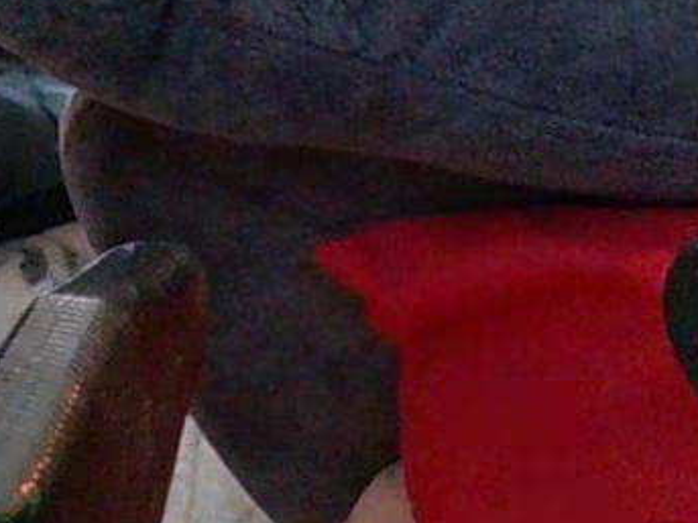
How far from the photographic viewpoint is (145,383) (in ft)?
0.26

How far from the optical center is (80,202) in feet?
0.90

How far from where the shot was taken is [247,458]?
37.9 cm

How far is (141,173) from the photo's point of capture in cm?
25.0

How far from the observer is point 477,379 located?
236 millimetres

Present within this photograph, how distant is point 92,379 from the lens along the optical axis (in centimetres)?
6.9

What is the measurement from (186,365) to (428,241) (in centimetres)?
13.7

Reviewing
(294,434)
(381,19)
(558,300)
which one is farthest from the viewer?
(294,434)

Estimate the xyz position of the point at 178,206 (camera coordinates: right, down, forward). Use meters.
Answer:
(-0.052, -0.017, 0.255)

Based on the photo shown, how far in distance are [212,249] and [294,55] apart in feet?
0.35

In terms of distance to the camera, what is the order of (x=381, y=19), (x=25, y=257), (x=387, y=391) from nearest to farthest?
(x=381, y=19) → (x=387, y=391) → (x=25, y=257)

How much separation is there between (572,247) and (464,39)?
0.07m

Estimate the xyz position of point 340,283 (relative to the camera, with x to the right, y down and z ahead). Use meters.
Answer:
(-0.002, 0.007, 0.260)

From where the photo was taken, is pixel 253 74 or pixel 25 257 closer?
pixel 253 74

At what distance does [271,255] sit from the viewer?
0.855ft

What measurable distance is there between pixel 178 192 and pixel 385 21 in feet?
0.36

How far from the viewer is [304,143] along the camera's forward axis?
0.20 metres

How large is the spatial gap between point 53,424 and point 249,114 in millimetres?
128

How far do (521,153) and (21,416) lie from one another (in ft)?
0.47

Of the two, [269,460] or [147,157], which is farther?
[269,460]

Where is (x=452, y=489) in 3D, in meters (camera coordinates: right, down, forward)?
(0.031, 0.068, 0.250)

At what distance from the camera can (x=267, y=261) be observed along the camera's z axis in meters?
0.26

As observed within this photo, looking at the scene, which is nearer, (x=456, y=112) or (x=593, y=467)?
(x=456, y=112)
